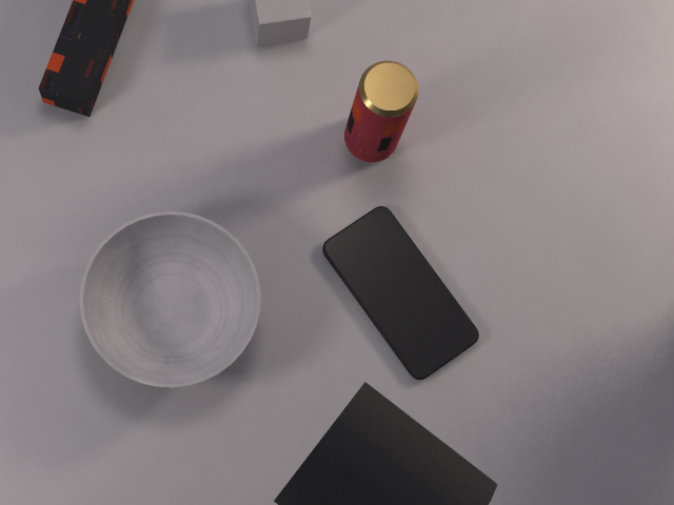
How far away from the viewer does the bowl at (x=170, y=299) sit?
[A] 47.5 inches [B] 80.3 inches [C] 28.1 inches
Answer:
[A]
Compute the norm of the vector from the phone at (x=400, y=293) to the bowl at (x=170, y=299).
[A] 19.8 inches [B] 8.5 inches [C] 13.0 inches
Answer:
[B]
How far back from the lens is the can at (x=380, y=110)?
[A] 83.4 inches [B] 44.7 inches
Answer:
[B]
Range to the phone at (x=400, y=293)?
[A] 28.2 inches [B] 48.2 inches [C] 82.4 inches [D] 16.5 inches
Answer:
[B]
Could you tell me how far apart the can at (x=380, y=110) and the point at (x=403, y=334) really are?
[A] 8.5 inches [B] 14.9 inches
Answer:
[A]
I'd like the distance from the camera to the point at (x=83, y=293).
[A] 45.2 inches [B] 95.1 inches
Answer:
[A]
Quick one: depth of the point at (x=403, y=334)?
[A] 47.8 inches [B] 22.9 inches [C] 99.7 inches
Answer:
[A]
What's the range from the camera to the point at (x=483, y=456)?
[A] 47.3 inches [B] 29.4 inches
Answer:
[A]
